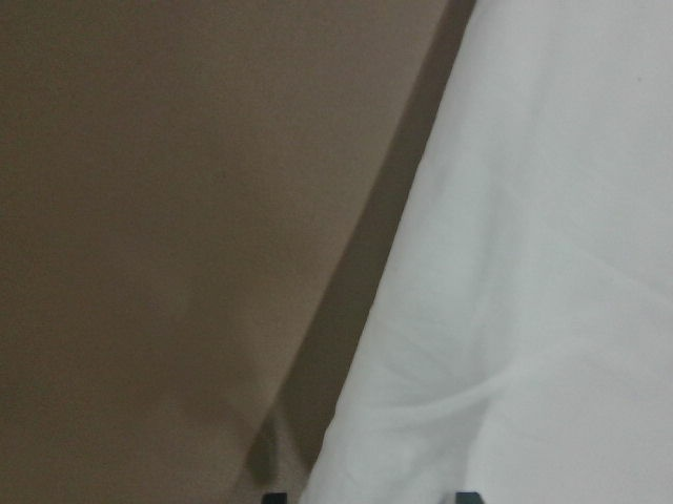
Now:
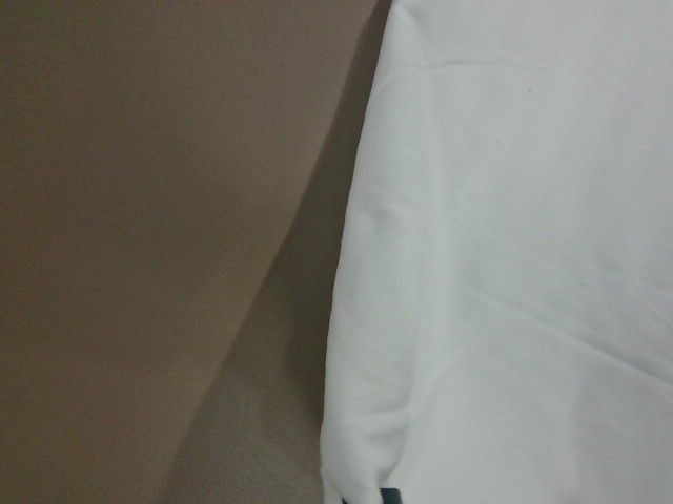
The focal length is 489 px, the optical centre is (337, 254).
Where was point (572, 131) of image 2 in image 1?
out of view
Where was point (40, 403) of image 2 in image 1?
[78, 395]
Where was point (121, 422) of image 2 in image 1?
[173, 420]
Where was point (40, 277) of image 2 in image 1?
[79, 243]
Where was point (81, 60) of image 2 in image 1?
out of view
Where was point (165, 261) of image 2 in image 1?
[226, 227]
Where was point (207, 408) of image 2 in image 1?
[274, 407]
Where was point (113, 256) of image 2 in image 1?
[164, 220]
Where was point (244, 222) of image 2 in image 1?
[320, 180]
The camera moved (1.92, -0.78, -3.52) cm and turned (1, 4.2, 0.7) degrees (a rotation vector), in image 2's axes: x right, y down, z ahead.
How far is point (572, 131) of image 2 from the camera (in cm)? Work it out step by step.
In image 1: out of view, so can't triangulate
Depth ≈ 22.1 cm
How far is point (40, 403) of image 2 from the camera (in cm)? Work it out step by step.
In image 1: (78, 395)
Lens distortion: small
Without the rotation = (78, 395) rotated by (-1, -4.2, -0.7) degrees = (30, 414)
Shift in y = 414 - 403 = 11 px
Pixels from centre = 414 - 254 = 160 px
Depth = (focal length · move down - pixels from centre · move ahead) / shift = (489 · (-0.78) - 160 · (-3.52)) / 11 = (-381.42 - (-563.2)) / 11 = 181.78 / 11 = 16.5 cm
